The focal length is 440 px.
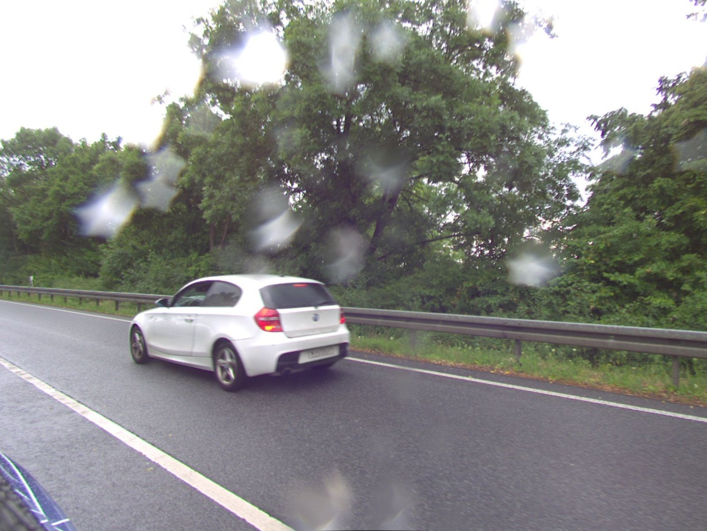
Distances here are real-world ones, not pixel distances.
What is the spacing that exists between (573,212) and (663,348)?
18.9 ft

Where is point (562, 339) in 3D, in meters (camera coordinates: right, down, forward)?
(2.90, 1.00, 5.97)

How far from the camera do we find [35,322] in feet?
46.2

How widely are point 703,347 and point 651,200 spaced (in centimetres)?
507

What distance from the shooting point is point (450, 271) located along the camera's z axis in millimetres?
10452

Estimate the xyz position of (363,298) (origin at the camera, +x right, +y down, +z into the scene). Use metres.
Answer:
(0.12, 0.33, 4.57)

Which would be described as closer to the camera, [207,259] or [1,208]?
[207,259]

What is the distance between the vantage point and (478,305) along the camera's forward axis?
1021 centimetres

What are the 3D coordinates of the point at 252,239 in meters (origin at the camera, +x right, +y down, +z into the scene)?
(-4.03, -1.01, 17.99)

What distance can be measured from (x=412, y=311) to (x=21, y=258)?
163 feet

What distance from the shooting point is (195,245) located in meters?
22.0

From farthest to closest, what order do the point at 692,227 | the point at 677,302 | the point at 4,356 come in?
the point at 692,227, the point at 4,356, the point at 677,302

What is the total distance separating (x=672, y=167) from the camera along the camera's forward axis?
933 centimetres

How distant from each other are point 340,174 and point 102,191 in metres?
22.8

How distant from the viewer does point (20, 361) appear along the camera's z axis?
7.71 m

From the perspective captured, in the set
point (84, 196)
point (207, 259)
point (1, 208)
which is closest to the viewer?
point (207, 259)

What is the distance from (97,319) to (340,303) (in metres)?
13.3

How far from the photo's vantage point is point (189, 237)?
2267 cm

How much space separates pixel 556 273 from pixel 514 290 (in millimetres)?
1070

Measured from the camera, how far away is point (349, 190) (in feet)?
41.9

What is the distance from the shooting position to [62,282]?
29.3m

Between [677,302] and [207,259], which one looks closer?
[677,302]

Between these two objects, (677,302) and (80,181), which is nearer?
(677,302)
